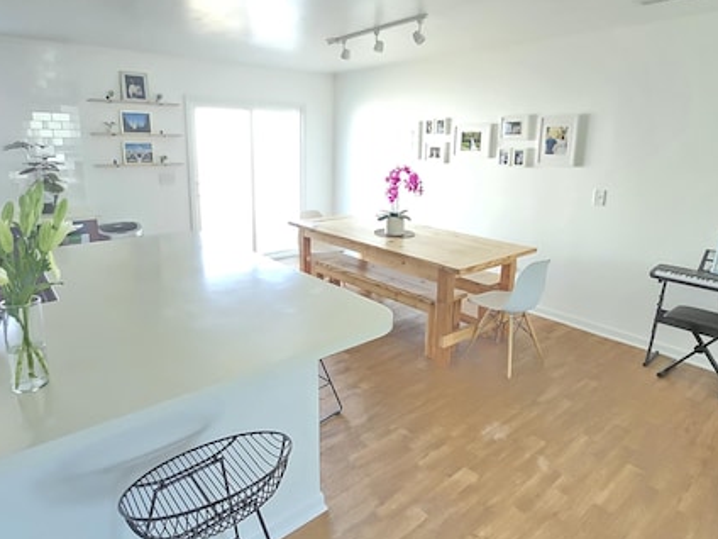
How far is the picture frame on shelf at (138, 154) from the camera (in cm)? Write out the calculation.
Edges: (122, 152), (153, 152)
Actual size ≈ 30.8 cm
Size in pixels = 153 - 122 = 31 px
Focal length ≈ 460 px
Distance from the camera = focal length × actual size / size in pixels = 460 × 30.8 / 31 = 457.0 cm
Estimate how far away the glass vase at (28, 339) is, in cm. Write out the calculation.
Edges: (21, 304), (29, 392)
Actual size ≈ 20.5 cm
Size in pixels = √((29 - 21)² + (392 - 304)²) = 88 px
Distance from the camera = focal length × actual size / size in pixels = 460 × 20.5 / 88 = 107.2 cm
